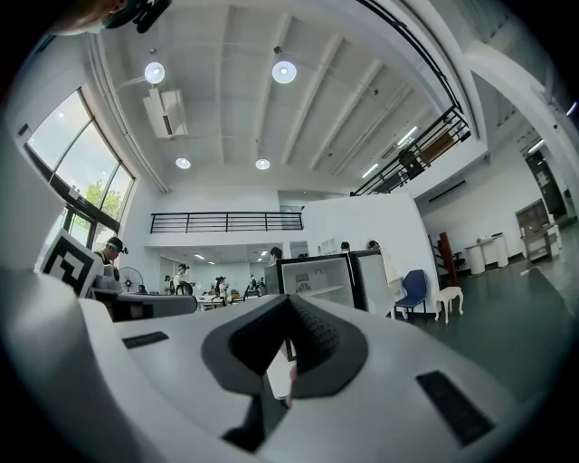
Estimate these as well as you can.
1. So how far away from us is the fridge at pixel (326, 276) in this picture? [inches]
33.5 inches
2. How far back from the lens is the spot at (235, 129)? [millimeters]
3926 millimeters
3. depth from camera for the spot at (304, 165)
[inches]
235.7 inches
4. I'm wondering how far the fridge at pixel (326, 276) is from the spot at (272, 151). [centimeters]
559.4 centimeters
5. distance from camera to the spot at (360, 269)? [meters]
0.656 meters
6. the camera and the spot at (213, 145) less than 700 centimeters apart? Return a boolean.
True
